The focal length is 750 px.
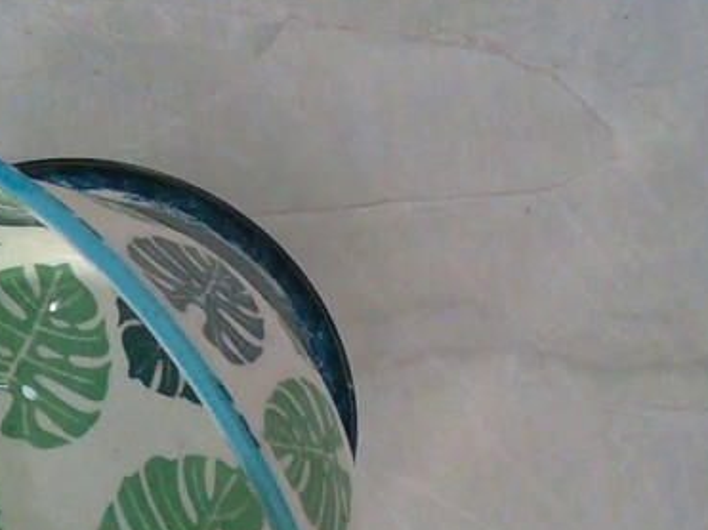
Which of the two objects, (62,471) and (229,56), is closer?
(62,471)

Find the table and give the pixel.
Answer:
(644, 264)

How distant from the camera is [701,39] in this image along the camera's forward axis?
214mm

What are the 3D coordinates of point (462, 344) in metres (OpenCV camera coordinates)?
(0.031, 0.023, 0.218)

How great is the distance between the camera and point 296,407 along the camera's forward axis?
0.095 meters

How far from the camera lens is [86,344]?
146 mm

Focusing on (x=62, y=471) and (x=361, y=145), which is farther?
(x=361, y=145)

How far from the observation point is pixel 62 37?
0.663ft

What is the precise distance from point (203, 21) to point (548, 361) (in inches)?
5.33

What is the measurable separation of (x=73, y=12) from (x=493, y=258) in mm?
132

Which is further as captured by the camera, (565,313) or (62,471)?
(565,313)

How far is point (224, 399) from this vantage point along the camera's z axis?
76 mm

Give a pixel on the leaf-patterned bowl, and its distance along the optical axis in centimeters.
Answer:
(14,454), 14.8 centimeters

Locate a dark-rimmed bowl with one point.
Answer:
[300, 292]

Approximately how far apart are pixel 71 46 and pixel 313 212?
7.8 centimetres

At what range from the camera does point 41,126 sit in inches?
8.03

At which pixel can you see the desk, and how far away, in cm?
[644, 168], 21.7 cm

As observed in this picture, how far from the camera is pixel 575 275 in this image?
0.717 feet

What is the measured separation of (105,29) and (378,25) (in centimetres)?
7.2

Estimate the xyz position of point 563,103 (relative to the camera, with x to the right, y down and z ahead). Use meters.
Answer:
(0.057, -0.044, 0.213)

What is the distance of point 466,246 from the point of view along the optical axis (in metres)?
0.216
